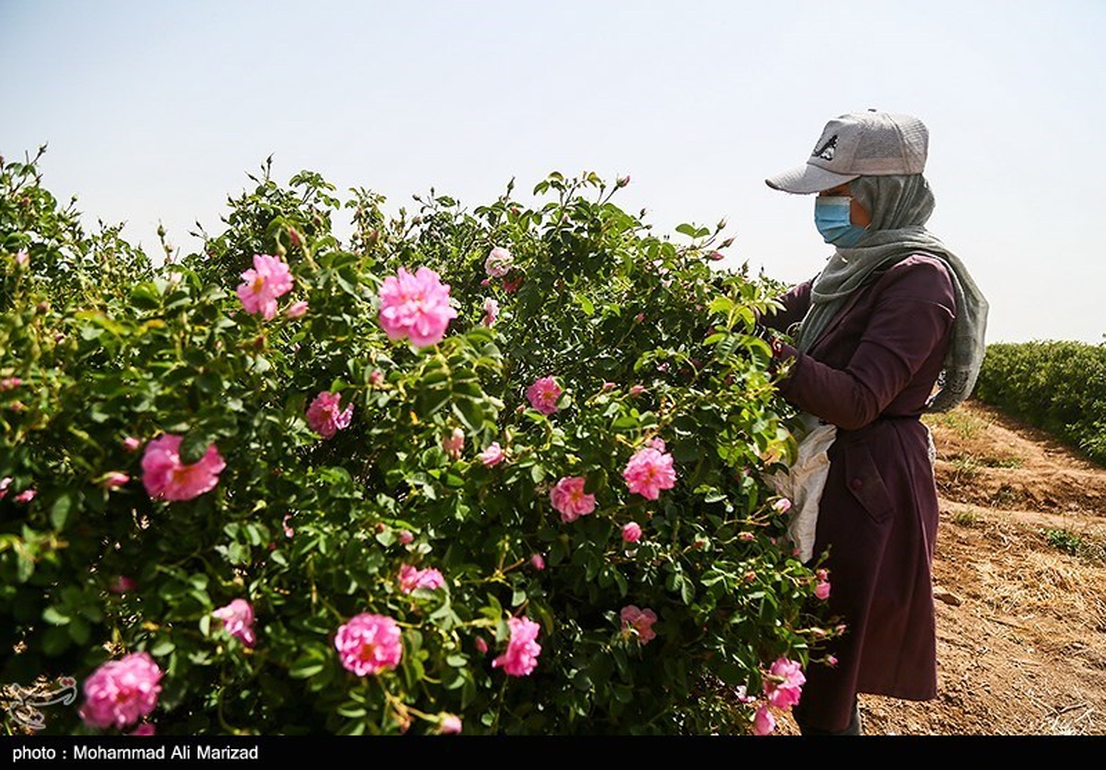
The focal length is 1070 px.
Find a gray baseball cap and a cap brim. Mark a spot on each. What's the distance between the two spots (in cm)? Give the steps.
Gray baseball cap: at (859, 152), depth ≈ 180.9 cm
Cap brim: at (808, 180), depth ≈ 184.0 cm
Offset in the image plane ≈ 8.9 cm
Depth offset = 184.0 - 180.9 = 3.1 cm
Total distance = √(offset in the image plane² + depth offset²) = √(8.9² + 3.1²) = 9.4 cm
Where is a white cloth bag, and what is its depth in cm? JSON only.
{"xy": [806, 483], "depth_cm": 177.7}
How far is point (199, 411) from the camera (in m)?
1.28
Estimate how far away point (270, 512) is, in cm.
137.2
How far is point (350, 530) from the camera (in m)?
1.36
